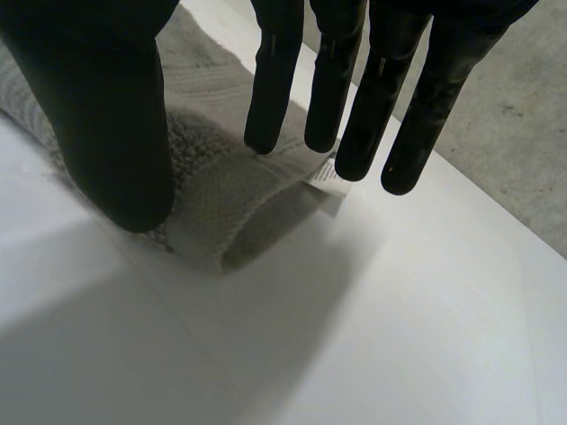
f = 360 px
Question: nearer the camera? the spot at (538, 17) or the spot at (238, 363)
Answer: That's the spot at (238, 363).

Question: Measure the spot at (501, 352) to the spot at (494, 191), straight line. Roughly is fine.
Answer: ~0.30 metres

Question: Estimate, in the real 3D scene, the distance from the spot at (498, 179) to the spot at (493, 287). Roughly is fine.
Answer: About 0.22 metres, straight-line.

Question: Of the spot at (493, 287) and the spot at (501, 352), which lies nearer to the camera?
Answer: The spot at (501, 352), it seems.

Question: how far the spot at (538, 17) from the spot at (238, 363)
Roughly is fine.
Answer: Roughly 0.56 metres.

